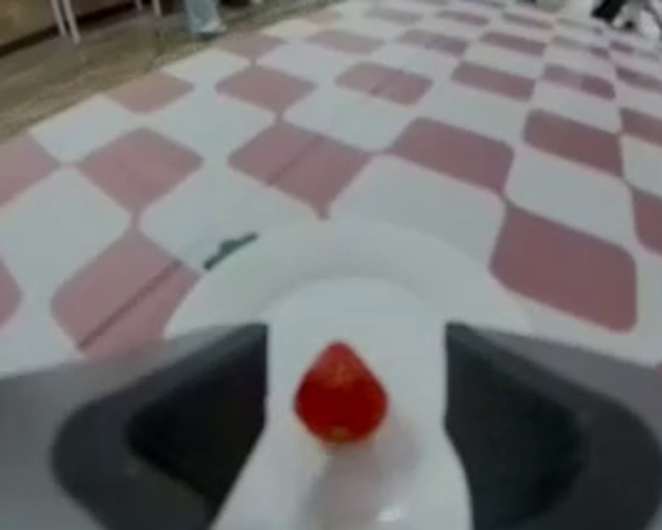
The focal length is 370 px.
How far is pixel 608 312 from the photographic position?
170 millimetres

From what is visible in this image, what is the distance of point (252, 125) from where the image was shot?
26.4 centimetres

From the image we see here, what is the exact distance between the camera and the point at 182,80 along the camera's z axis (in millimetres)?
308

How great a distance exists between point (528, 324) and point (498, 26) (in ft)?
1.536

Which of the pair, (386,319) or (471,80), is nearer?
(386,319)

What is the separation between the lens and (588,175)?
0.230 m

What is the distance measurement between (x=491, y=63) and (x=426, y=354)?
0.336 meters

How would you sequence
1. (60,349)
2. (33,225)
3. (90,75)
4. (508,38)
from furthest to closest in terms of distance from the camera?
1. (90,75)
2. (508,38)
3. (33,225)
4. (60,349)

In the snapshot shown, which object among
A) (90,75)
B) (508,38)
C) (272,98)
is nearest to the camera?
(272,98)

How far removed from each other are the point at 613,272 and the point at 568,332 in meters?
0.054

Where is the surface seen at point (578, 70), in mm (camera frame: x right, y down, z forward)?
(291, -208, 341)

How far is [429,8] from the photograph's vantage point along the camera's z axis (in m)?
0.467

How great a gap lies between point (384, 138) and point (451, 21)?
0.325m

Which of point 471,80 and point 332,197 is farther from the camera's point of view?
point 471,80

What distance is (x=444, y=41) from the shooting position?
0.381 m

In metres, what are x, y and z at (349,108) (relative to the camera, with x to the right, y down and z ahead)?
(0.015, -0.125, 0.281)

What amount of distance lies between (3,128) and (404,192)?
2.296 meters

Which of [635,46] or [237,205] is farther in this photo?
[635,46]

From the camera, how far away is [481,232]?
0.203m

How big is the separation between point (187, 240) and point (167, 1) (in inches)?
149.41

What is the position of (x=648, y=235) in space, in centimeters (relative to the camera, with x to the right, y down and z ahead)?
(20.0, -0.6, 19.7)

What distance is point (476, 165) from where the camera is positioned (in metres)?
0.237

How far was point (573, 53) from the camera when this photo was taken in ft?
1.225
